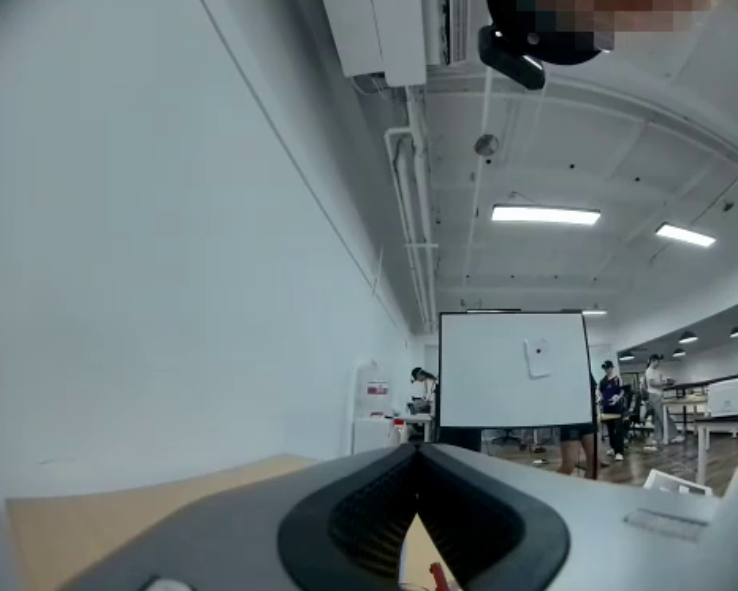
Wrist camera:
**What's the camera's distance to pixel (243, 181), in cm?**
83.7

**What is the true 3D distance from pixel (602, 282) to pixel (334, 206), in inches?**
227.2

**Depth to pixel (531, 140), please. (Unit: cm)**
193.9

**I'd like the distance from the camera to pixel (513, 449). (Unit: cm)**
303.1

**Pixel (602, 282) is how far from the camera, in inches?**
151.3

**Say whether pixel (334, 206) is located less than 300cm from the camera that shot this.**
yes

